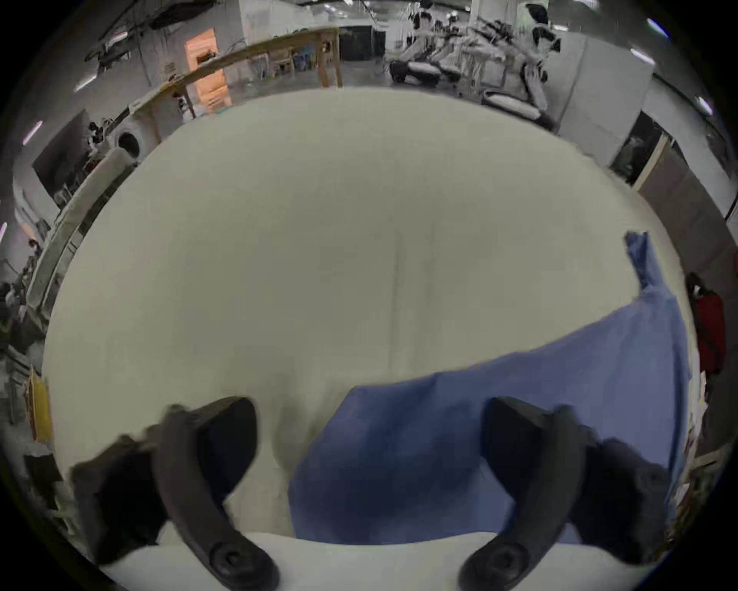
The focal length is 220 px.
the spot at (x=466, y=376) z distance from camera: 0.11 metres.
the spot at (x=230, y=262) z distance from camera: 0.15 metres.
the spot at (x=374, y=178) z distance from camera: 0.20 metres.
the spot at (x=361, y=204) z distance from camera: 0.18 metres.
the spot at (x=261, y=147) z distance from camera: 0.25 metres.
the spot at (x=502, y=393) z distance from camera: 0.10 metres.
